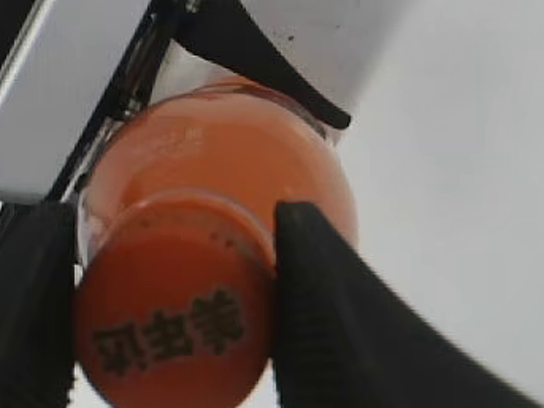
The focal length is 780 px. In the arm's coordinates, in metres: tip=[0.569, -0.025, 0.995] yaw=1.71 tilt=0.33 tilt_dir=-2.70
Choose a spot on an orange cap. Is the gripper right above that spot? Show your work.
Orange cap: at (175, 332)
Spot straight below the gripper: (178, 262)
Gap right in the picture: about 0.001 m
Gap up in the picture: about -0.005 m
Picture right, in the arm's axes = (cos(yaw), sin(yaw)) = (cos(1.71), sin(1.71)) = (-0.139, 0.990)
Picture up, in the arm's axes = (-sin(yaw), cos(yaw)) = (-0.990, -0.139)
Move = gap right * picture right + gap up * picture up = 0.001 * (-0.139, 0.990) + (-0.005) * (-0.990, -0.139) = (0.005, 0.002) m
Target = tip + move = (0.569, -0.025) + (0.005, 0.002) = (0.574, -0.023) m
Length of the move = sqrt(0.005^2 + 0.002^2) = 0.005 m
Lined up (within 0.02 m)? 0.005 < 0.02, so yes
